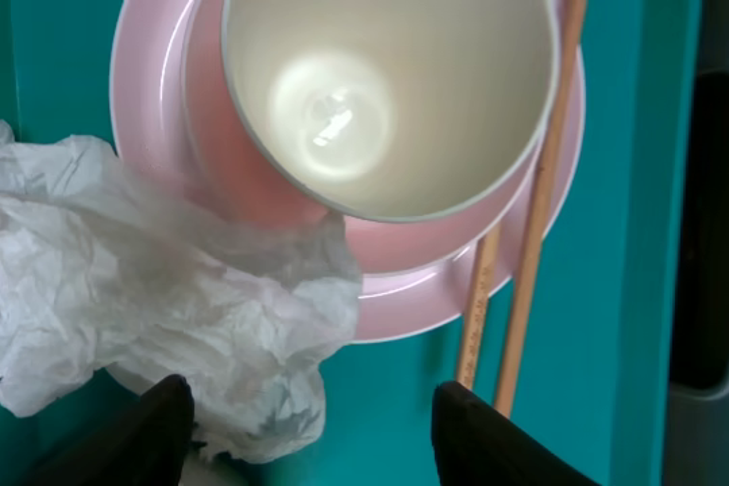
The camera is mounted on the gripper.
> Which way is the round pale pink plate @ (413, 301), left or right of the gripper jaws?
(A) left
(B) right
(B) right
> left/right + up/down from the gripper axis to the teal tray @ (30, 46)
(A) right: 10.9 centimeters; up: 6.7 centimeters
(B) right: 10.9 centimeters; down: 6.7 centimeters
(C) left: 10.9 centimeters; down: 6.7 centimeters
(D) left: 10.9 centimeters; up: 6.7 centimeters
(D) left: 10.9 centimeters; up: 6.7 centimeters
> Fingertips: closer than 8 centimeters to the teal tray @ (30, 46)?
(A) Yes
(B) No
(B) No
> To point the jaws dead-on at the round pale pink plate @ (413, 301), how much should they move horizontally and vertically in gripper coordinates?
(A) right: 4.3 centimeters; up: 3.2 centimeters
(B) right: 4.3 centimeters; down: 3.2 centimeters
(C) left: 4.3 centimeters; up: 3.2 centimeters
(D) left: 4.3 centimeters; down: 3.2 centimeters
(B) right: 4.3 centimeters; down: 3.2 centimeters
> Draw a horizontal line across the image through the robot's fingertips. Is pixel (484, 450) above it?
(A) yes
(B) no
(B) no
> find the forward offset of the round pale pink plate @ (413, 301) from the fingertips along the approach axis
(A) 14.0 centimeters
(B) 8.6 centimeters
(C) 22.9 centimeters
(B) 8.6 centimeters
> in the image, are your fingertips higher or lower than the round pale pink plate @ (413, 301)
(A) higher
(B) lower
(B) lower
